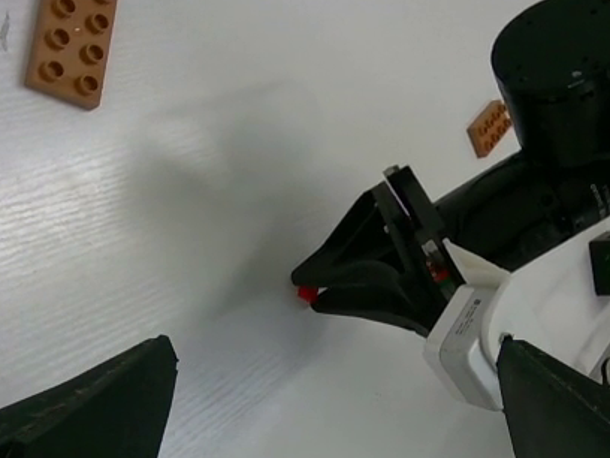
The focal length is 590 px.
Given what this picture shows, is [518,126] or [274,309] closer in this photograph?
[518,126]

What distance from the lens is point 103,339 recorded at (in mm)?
298

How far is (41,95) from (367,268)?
18.1 centimetres

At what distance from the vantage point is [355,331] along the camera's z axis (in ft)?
1.380

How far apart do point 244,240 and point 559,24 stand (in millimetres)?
207

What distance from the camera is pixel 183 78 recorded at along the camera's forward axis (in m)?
0.346

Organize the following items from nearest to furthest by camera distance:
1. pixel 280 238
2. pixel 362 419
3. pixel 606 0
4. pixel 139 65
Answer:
pixel 606 0 → pixel 139 65 → pixel 280 238 → pixel 362 419

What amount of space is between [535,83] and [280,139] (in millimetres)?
184

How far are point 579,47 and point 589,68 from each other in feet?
0.038

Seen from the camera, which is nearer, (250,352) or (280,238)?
(250,352)

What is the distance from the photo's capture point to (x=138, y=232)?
1.039ft

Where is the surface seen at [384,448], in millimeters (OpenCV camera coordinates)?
(61, 167, 431)

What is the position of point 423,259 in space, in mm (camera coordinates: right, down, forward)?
(58, 15, 284)

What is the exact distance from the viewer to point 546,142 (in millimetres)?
271

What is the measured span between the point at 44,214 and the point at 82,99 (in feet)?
0.191

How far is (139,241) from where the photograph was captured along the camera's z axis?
317 millimetres

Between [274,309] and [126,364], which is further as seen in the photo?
[274,309]

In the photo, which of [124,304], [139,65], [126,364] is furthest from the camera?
[139,65]

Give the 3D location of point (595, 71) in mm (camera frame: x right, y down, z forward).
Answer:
(120, -65, 237)

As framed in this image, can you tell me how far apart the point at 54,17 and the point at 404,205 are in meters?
0.194

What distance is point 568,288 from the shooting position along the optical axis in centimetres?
68.3

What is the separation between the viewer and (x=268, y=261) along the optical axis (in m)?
0.373

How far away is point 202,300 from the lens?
338mm
